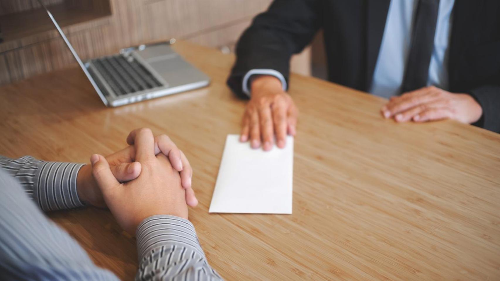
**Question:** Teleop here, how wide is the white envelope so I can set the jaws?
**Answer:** Just about 119 mm.

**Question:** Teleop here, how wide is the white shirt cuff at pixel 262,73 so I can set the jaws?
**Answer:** Just about 76 mm.

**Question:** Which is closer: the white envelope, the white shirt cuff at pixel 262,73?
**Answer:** That's the white envelope.

